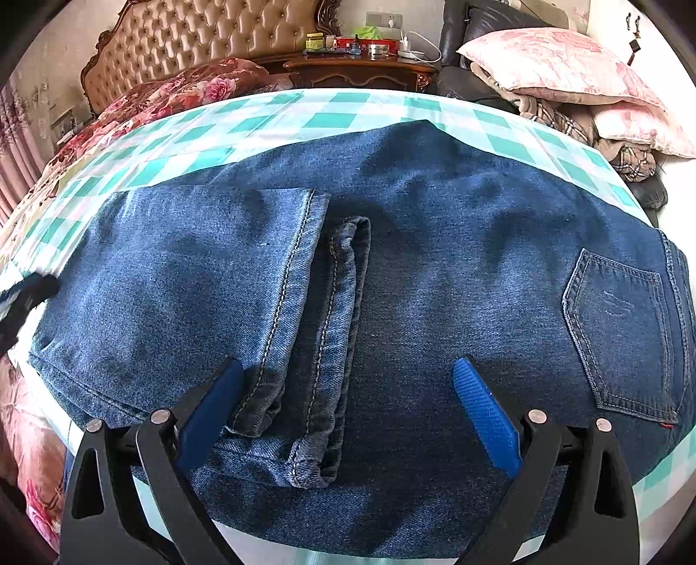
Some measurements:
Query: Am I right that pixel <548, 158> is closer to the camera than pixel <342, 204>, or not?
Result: No
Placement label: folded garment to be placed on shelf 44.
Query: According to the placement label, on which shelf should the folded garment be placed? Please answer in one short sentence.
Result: The folded garment should be placed on shelf 44.
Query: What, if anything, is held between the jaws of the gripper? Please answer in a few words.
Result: Nothing is being held.
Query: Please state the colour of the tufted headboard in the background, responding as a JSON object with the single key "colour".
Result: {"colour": "tan"}
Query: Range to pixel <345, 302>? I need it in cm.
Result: About 12.1cm
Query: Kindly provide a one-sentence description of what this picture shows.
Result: The picture shows an open gripper above a folded pair of blue denim trousers on a teal and white checked cloth, with a bed, a wooden bedside table and pink pillows in the background.
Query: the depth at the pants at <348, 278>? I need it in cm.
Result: About 12.7cm
